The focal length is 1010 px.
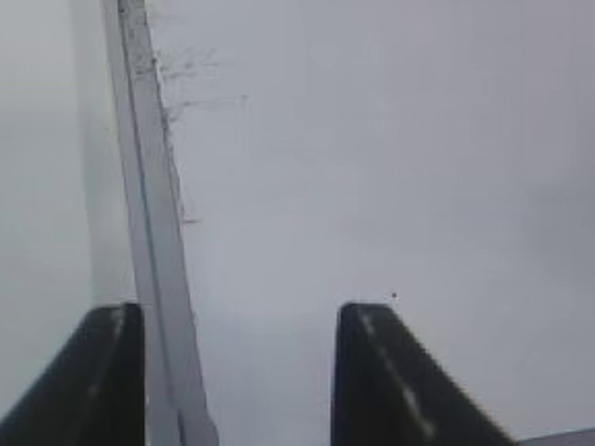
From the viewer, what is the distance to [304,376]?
32.6 centimetres

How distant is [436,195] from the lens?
1.187 feet

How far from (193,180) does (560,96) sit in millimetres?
141

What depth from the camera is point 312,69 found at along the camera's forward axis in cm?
39.4

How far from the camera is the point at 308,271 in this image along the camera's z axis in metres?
0.346

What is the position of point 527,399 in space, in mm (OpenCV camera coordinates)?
(69, 52, 321)

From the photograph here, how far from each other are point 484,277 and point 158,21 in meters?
0.169

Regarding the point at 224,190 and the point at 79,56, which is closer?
the point at 224,190

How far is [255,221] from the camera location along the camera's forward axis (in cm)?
35.7

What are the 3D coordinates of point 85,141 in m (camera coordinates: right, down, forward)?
(-0.081, -0.031, 0.385)

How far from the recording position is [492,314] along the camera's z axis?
0.337 m

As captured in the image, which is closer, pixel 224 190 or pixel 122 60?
pixel 224 190

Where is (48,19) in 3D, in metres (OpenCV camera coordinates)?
(-0.106, -0.087, 0.422)

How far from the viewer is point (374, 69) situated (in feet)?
1.293

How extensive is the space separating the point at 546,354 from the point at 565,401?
0.016 meters

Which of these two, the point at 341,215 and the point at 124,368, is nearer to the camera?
the point at 124,368

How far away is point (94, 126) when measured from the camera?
0.389m

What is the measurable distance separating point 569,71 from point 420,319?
0.122 meters

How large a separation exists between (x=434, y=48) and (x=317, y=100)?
0.174 feet

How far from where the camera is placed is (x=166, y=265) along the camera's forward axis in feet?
1.141

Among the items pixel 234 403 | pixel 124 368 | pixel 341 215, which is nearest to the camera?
pixel 124 368

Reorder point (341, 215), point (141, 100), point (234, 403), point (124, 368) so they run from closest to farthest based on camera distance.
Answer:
point (124, 368) → point (234, 403) → point (341, 215) → point (141, 100)

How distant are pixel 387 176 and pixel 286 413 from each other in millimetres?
95
